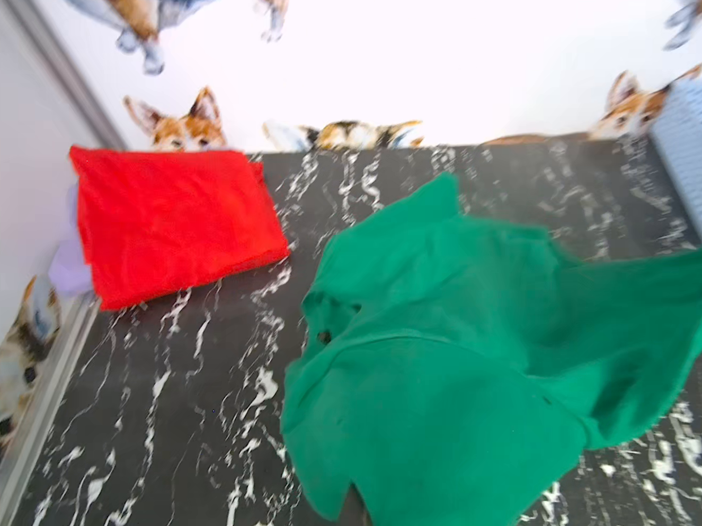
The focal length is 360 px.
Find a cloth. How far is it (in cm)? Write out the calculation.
Pixel: (177, 219)
Edges: (157, 152), (196, 285)
Size in pixels = sqrt((196 - 157)^2 + (285 - 152)^2) = 139 px
True size: about 18.5 cm
Depth = focal length * true size / size in pixels = 360 * 18.5 / 139 = 47.9 cm
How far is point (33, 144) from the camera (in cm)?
47.4
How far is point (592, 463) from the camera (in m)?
0.375
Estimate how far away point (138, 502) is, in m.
0.355
